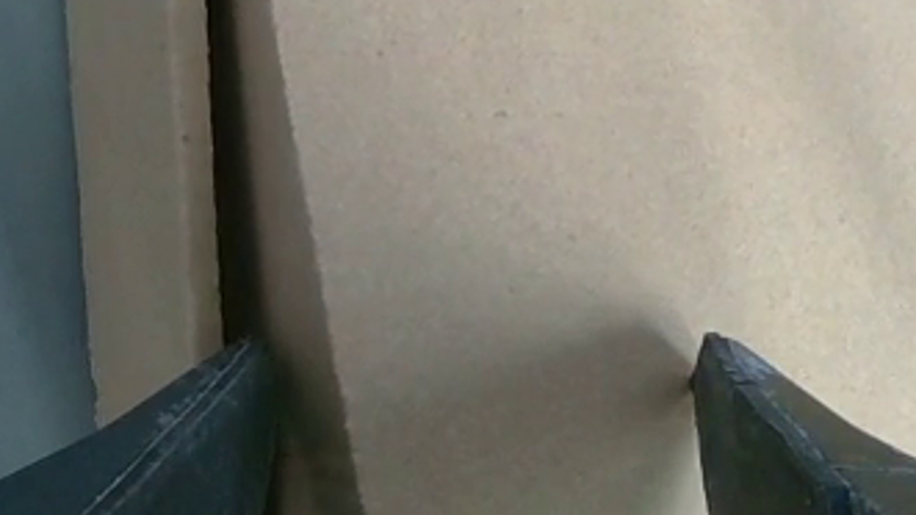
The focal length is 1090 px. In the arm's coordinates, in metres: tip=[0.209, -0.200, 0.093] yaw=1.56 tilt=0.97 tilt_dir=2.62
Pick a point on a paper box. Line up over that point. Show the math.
Paper box: pixel (660, 15)
Spot straight below the gripper: (480, 365)
Error right in the image ≈ 0.035 m
Error up in the image ≈ 0.050 m
Image right, in the arm's axes = (cos(yaw), sin(yaw)) = (cos(1.56), sin(1.56)) = (0.011, 1.000)
Image up, in the arm's axes = (-sin(yaw), cos(yaw)) = (-1.000, 0.011)
Move = error right × image right + error up × image up = 0.035 × (0.011, 1.000) + 0.050 × (-1.000, 0.011) = (-0.050, 0.036) m
New position = tip + move = (0.209, -0.200) + (-0.050, 0.036) = (0.159, -0.164) m
Distance to move = √((-0.050)² + 0.036²) = 0.062 m
Lined up to begin with (within 0.02 m)? 0.062 ≥ 0.02, so no
